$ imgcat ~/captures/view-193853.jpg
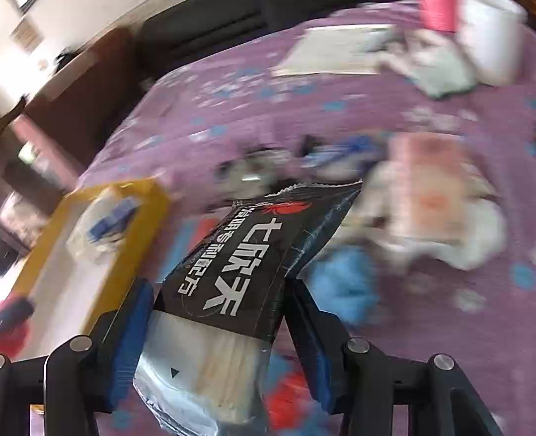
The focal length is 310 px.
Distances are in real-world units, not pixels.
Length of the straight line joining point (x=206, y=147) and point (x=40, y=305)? 14.1 inches
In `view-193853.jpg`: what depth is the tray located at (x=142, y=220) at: 13.2 inches
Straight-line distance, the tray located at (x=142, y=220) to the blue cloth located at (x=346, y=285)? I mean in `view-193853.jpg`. 9.6 inches
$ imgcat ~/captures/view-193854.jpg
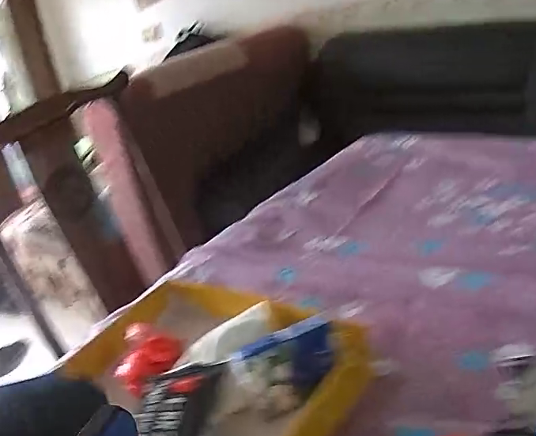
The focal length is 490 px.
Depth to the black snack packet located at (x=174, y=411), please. 12.0 inches
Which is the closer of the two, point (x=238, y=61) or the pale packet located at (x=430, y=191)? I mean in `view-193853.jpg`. the pale packet located at (x=430, y=191)
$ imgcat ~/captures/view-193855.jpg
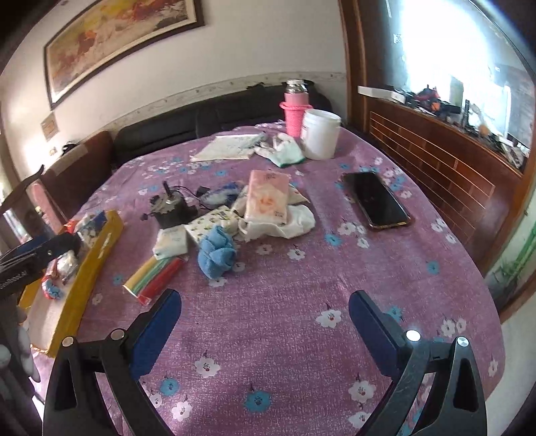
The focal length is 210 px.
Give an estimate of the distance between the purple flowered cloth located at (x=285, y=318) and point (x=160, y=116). 70.8 inches
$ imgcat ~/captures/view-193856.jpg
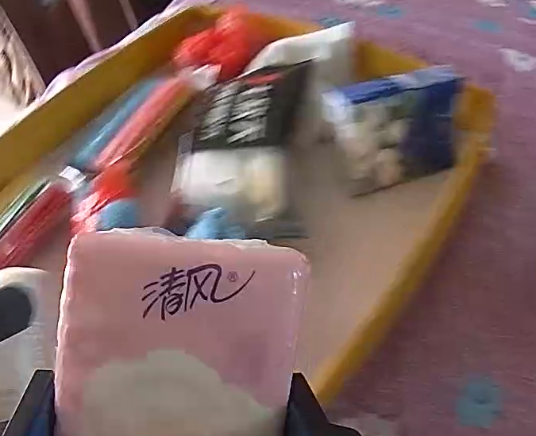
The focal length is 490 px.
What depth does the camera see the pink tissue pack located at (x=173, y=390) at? 3.8 inches
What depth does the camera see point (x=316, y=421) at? 3.7 inches
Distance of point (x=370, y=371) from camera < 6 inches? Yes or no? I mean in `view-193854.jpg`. no
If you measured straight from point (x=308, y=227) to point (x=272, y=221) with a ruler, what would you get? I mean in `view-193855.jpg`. 2.1 inches
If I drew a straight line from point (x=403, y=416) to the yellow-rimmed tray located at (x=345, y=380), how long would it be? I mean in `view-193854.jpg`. 1.9 inches
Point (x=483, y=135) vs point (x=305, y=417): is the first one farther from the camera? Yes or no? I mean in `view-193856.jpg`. yes
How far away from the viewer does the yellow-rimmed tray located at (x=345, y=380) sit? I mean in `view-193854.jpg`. 12.1 inches
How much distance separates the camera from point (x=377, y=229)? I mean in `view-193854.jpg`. 21.5 inches
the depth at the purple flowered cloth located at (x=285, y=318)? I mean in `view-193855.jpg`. 7.9 inches
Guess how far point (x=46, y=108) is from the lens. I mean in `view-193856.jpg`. 11.1 inches
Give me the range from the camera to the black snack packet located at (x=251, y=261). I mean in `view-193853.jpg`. 4.5 inches
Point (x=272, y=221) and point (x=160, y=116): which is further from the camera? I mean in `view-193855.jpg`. point (x=160, y=116)
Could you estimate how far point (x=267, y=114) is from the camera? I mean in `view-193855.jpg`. 55.0 inches
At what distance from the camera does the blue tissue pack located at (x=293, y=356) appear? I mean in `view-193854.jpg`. 12.8 inches
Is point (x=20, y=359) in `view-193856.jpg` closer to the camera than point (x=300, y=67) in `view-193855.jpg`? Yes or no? yes
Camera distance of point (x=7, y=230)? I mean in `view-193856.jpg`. 9.2 inches
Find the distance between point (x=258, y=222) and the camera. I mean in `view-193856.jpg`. 8.6 inches
